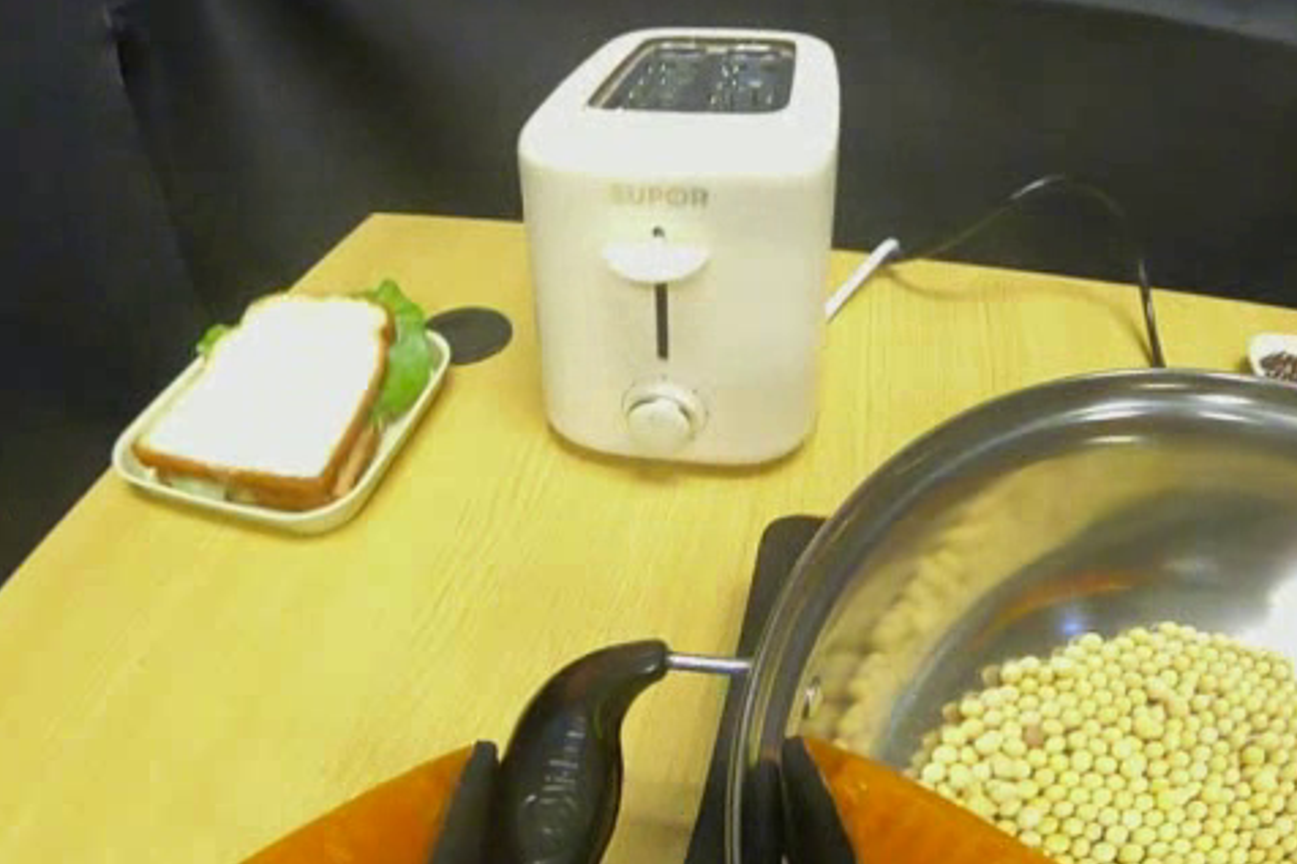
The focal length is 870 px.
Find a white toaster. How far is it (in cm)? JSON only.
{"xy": [679, 153], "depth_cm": 28.9}
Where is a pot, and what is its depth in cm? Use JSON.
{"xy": [1235, 508], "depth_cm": 22.5}
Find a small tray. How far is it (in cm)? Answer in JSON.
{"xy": [134, 472], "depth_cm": 34.3}
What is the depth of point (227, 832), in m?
0.22
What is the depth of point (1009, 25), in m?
0.51
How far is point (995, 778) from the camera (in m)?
0.19
